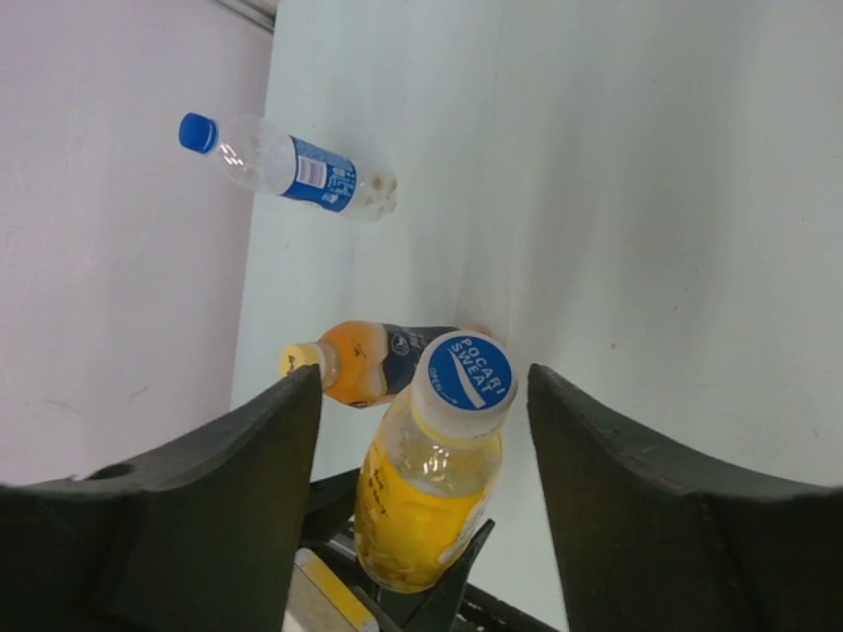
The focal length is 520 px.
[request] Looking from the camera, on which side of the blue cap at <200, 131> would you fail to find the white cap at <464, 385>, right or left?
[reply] Left.
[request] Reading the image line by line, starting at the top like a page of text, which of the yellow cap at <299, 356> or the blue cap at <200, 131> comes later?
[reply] The yellow cap.
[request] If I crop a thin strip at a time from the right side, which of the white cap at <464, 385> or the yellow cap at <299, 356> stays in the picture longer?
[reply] The yellow cap.
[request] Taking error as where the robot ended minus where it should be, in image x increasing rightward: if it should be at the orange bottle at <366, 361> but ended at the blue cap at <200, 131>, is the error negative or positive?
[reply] Negative.
